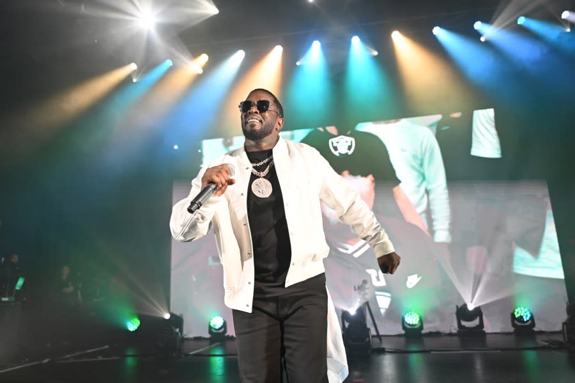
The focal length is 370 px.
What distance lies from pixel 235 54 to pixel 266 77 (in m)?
0.73

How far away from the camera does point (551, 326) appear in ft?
19.0

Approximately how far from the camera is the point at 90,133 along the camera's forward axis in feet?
22.0

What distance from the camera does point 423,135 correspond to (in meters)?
6.48

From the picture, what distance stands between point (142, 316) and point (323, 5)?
635 cm

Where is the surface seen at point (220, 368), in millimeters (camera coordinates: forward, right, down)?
(4289, -787, 2069)

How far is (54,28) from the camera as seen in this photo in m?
5.42

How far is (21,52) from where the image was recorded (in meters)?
5.44

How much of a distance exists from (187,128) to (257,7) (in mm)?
2733

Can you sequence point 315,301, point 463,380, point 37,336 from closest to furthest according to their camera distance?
point 315,301, point 463,380, point 37,336

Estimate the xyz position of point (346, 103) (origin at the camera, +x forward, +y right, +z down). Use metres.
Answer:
(7.03, 1.13, -1.69)

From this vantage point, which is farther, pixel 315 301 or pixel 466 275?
pixel 466 275

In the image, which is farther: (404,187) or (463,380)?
(404,187)

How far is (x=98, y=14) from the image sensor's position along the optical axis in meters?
5.43

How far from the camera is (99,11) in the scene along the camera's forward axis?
17.7 feet

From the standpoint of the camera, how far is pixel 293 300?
1.56 m

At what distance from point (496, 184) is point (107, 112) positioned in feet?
23.3

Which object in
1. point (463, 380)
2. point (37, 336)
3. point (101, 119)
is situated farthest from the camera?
point (101, 119)

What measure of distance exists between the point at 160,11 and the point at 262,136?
5018 mm

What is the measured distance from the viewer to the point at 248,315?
155 centimetres

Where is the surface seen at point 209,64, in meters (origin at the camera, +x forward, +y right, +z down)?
(7.20, -1.52, -2.50)

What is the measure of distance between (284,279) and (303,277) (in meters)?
0.08

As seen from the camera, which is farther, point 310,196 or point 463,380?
point 463,380
